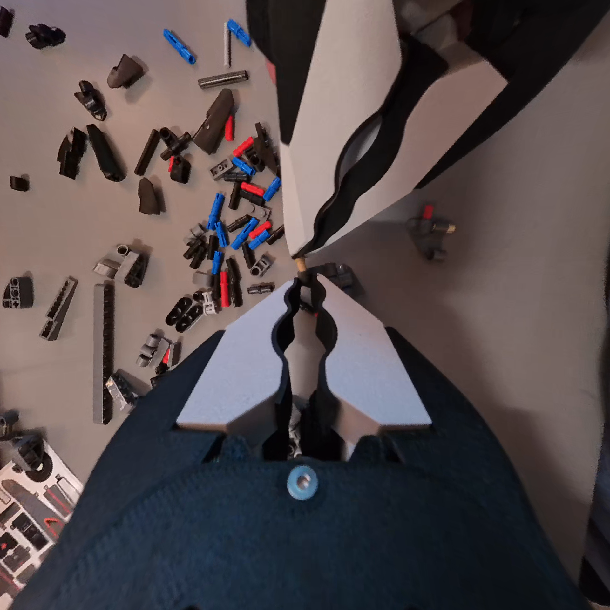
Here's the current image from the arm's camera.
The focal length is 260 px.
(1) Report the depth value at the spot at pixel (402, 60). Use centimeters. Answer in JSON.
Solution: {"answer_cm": 7.2}
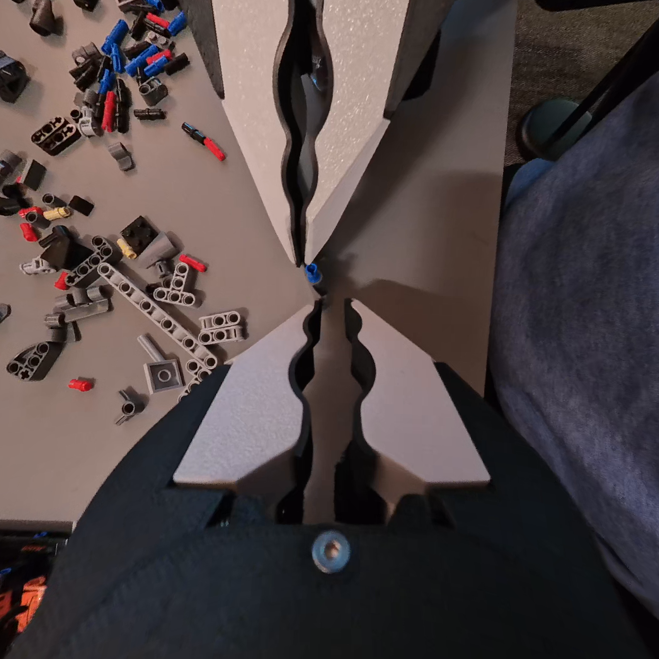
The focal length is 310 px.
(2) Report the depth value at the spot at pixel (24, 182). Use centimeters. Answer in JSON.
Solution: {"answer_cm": 18.4}
